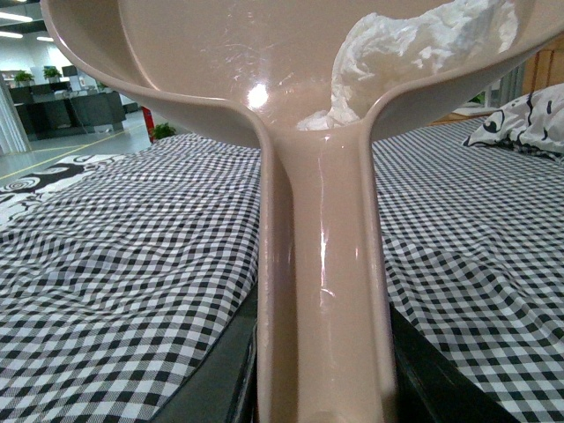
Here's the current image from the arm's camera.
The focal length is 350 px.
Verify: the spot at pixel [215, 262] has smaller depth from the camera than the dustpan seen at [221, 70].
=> No.
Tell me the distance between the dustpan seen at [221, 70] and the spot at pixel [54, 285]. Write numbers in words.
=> Four hundred forty-two millimetres.
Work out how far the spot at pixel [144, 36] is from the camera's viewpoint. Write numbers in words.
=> One hundred eighty-three millimetres.
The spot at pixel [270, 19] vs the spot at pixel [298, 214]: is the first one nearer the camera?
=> No.
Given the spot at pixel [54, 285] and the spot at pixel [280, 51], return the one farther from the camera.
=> The spot at pixel [54, 285].
